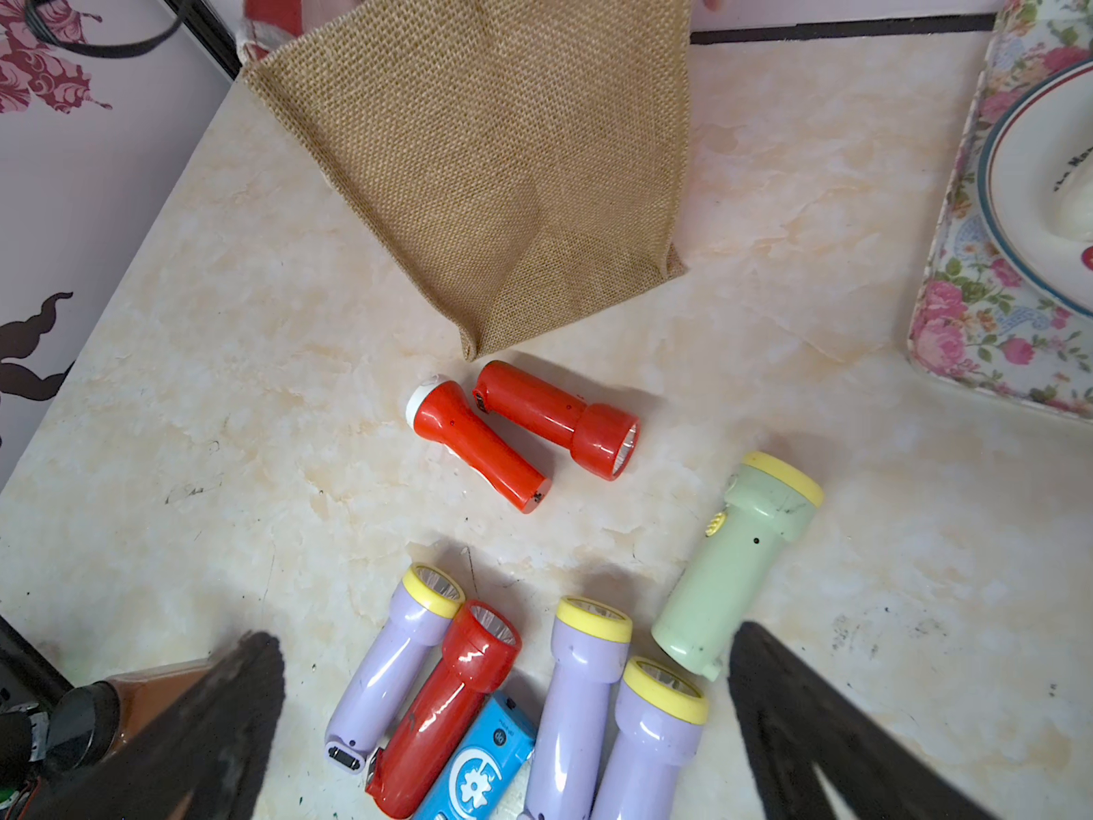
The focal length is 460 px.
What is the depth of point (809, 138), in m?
0.37
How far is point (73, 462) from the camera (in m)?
0.51
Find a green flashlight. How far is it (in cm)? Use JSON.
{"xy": [775, 497], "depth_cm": 25.8}
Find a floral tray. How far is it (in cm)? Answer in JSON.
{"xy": [997, 339], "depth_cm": 28.4}
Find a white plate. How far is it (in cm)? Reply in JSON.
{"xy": [1025, 138], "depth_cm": 29.8}
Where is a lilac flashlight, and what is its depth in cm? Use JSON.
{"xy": [428, 596], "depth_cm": 30.0}
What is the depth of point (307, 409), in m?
0.44
